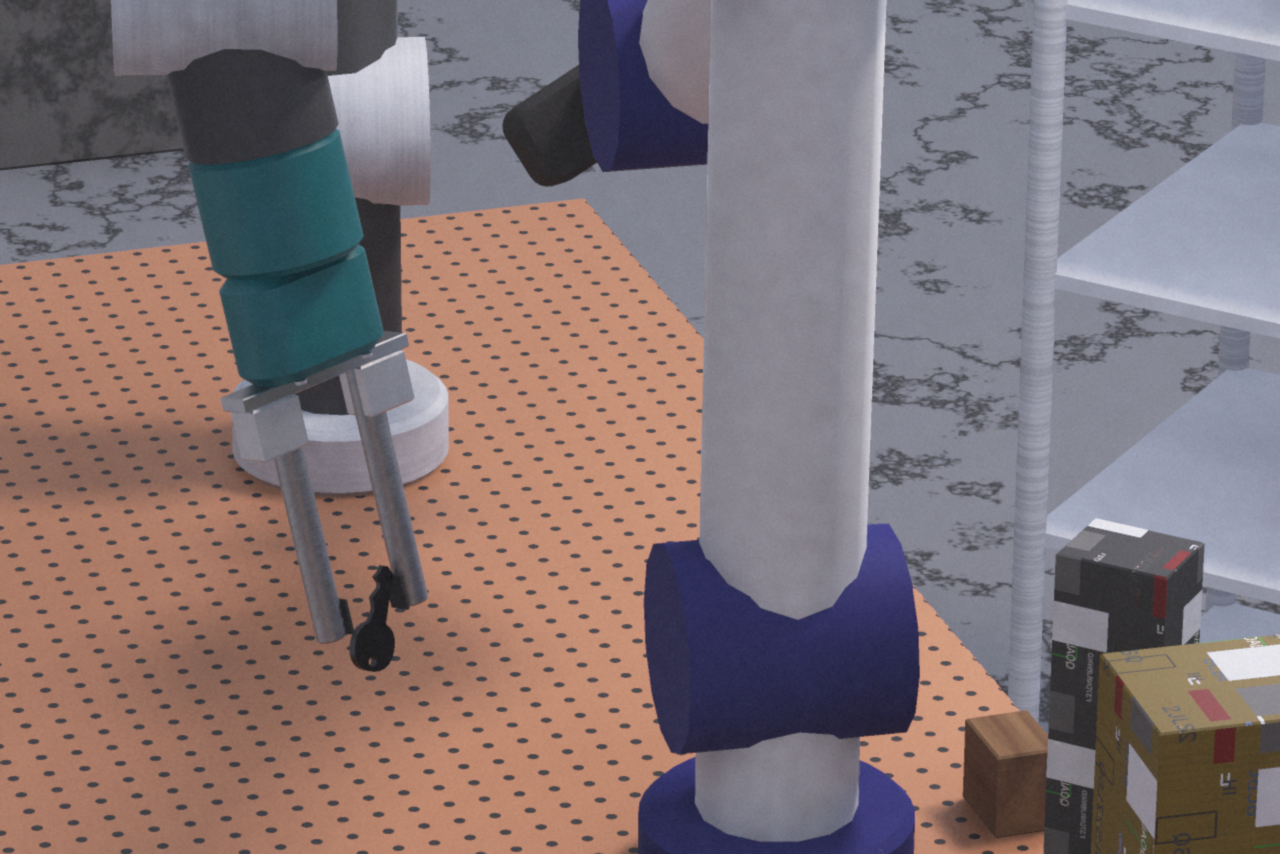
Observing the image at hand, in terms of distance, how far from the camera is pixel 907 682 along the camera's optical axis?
2243 mm

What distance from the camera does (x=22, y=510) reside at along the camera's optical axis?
2.645 meters

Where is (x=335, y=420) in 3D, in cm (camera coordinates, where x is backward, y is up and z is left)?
(-265.8, 0.3, 14.6)

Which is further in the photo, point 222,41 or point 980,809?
point 980,809

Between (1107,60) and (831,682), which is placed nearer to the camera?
(831,682)

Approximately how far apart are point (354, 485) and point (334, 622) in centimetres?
43.5

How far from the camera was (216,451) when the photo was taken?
2.709 metres

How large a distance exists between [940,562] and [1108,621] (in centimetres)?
205.7

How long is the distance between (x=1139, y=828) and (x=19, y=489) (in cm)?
78.7

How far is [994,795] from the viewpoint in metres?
2.343

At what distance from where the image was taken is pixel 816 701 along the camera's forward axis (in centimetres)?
223.9

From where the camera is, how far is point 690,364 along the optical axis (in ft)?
9.220

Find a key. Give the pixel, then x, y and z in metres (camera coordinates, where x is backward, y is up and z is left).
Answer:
(375,628), at (-2.242, -0.082, 0.107)

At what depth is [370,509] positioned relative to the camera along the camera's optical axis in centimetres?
264.8

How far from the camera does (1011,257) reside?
4.774 metres

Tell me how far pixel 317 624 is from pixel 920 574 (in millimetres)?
2002

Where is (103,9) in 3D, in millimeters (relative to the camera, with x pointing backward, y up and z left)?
(-4911, 371, 477)

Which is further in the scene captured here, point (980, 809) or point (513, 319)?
point (513, 319)
